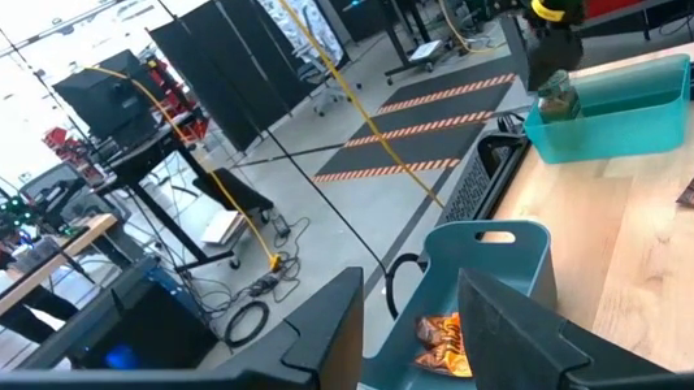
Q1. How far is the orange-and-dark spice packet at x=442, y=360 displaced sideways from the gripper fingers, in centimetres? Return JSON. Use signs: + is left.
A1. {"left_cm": -5.4}

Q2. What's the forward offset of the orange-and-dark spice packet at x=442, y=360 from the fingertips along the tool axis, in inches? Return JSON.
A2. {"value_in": 9.3}

